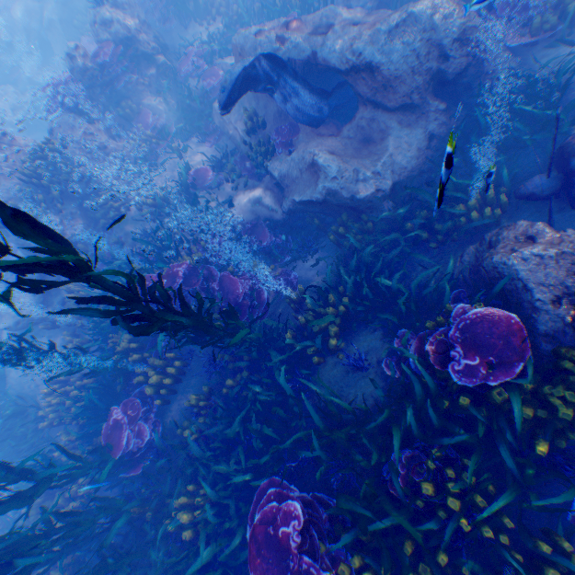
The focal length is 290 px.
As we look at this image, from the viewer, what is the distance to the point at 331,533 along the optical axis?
14.1 feet

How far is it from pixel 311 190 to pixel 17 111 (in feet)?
57.4

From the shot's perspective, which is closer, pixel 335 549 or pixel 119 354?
pixel 335 549

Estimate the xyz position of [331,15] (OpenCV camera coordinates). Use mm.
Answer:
(1035, -6410, 6956)

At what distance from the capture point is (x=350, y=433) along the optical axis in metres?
5.04

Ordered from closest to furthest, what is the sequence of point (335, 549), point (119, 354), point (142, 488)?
1. point (335, 549)
2. point (142, 488)
3. point (119, 354)

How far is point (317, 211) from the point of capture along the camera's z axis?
800 centimetres

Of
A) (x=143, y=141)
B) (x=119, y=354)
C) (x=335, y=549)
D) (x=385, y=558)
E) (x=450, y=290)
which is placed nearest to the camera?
(x=385, y=558)

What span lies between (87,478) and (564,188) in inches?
475

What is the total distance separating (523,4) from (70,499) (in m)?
15.3

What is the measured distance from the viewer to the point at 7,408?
9021 millimetres

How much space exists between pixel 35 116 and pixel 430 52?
2068 centimetres

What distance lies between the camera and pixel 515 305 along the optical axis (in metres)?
4.44

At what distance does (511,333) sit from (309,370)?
354cm

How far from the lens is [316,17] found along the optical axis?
23.5ft

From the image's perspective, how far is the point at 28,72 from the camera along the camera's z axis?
643 inches

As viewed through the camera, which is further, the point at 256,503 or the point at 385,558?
the point at 256,503

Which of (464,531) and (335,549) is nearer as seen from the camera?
(464,531)

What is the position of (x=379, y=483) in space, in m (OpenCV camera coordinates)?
(1.39, 2.96, 4.45)

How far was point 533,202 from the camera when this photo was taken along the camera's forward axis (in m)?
5.62

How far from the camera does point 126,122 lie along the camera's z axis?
1046cm

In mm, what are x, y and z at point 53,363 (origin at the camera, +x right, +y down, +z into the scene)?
(-4686, 1533, 5856)

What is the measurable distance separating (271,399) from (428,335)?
10.6ft
